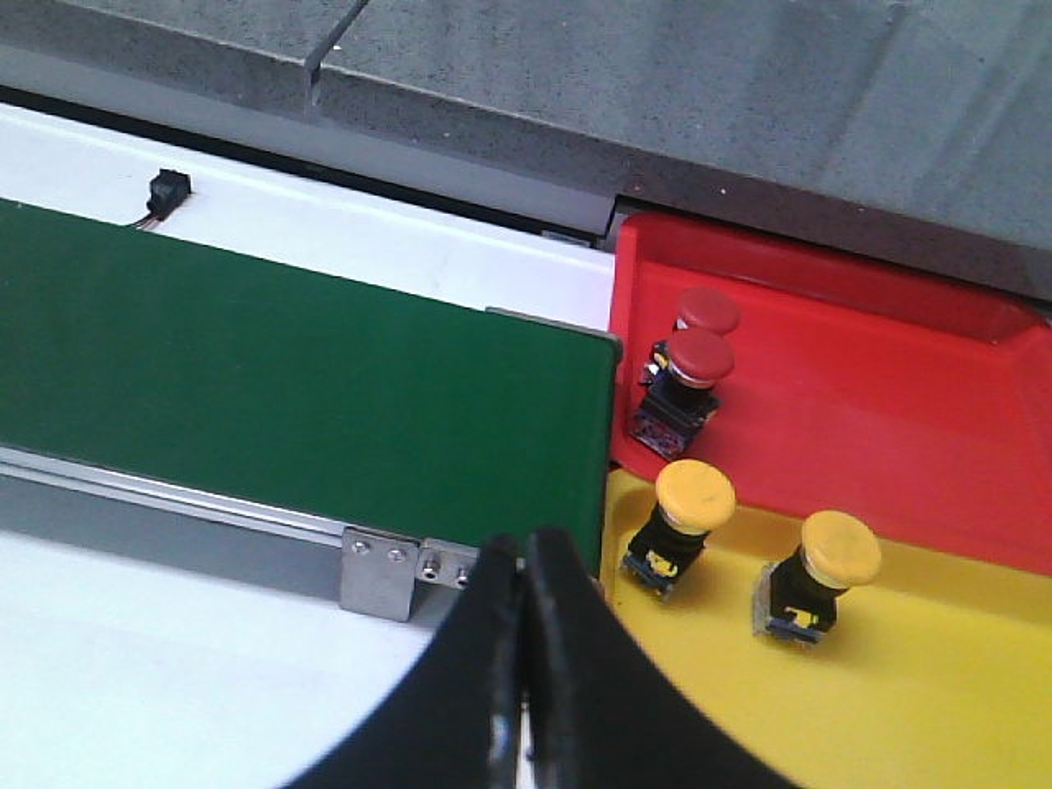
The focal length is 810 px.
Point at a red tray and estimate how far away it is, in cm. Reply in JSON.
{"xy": [885, 395], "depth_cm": 55.6}
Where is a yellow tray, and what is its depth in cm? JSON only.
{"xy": [926, 691], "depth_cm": 40.8}
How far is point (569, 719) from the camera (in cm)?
7.0
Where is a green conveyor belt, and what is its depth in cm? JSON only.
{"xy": [181, 362], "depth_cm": 38.1}
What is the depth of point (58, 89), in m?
0.603
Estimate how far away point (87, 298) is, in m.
0.398
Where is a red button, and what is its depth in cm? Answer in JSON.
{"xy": [707, 308], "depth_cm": 46.6}
